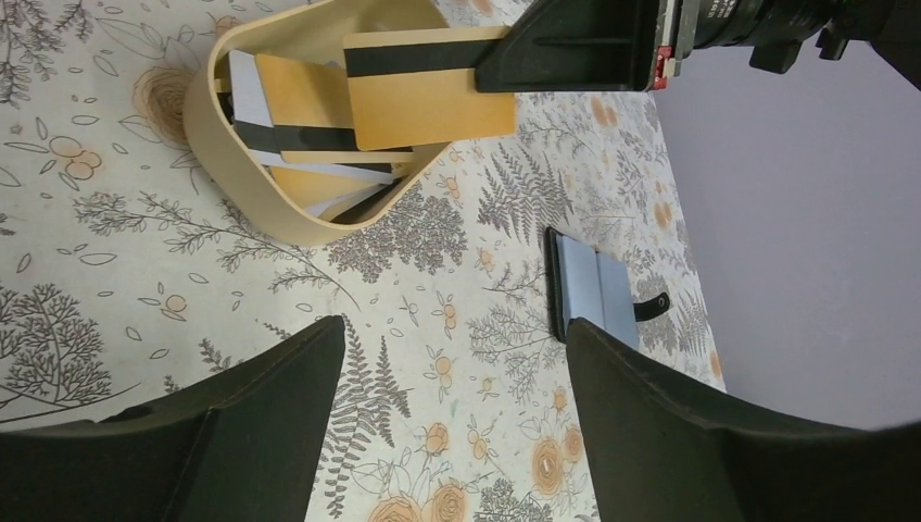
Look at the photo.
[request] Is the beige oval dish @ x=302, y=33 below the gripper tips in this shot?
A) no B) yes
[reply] A)
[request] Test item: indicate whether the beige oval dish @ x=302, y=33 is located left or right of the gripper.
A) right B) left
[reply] B)
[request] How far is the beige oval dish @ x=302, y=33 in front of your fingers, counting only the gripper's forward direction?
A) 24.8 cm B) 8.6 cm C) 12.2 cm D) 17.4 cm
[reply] D)
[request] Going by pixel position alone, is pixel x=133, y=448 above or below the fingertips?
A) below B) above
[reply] A)
